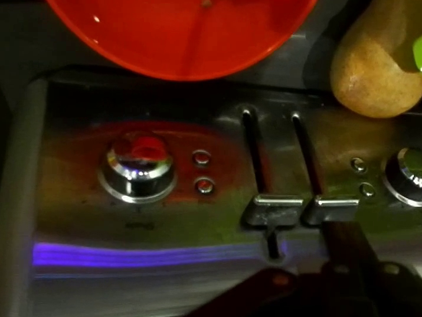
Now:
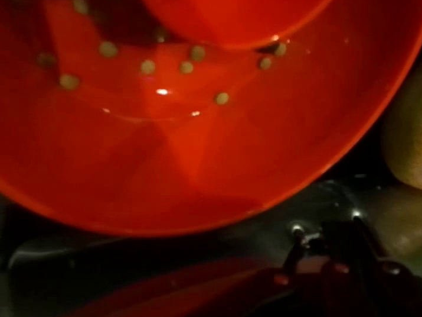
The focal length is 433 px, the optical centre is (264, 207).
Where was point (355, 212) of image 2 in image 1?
[295, 113]
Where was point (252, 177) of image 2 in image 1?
[212, 55]
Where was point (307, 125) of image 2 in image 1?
[255, 26]
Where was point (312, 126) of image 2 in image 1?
[258, 28]
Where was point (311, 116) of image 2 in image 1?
[259, 21]
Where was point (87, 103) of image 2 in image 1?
out of view
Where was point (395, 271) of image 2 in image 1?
on the gripper
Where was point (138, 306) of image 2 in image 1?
[120, 121]
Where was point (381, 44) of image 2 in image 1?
out of view
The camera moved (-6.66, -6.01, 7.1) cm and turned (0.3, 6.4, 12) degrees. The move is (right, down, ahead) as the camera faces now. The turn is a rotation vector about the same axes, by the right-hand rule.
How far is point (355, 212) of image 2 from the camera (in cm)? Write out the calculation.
Same point in image 1: (295, 113)
Lens distortion: small
With the camera's turn undone = (295, 113) rotated by (-0.3, -6.4, -12) degrees = (227, 116)
Parallax in x = 227 - 355 = -128 px
Pixels from centre = 227 - 264 = -37 px
Depth = (focal length * move right - pixels from centre * move ahead) / parallax = (433 * (-6.66) - (-37) * 7.1) / (-128) = (-2883.78 - (-262.7)) / (-128) = -2621.08 / (-128) = 20.5 cm
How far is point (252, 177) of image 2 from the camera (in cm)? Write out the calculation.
Same point in image 1: (212, 55)
Lens distortion: small
With the camera's turn undone = (212, 55) rotated by (-0.3, -6.4, -12) degrees = (131, 73)
Parallax in x = 131 - 252 = -121 px
Pixels from centre = 131 - 264 = -133 px
Depth = (focal length * move right - pixels from centre * move ahead) / parallax = (433 * (-6.66) - (-133) * 7.1) / (-121) = (-2883.78 - (-944.3)) / (-121) = -1939.48 / (-121) = 16.0 cm
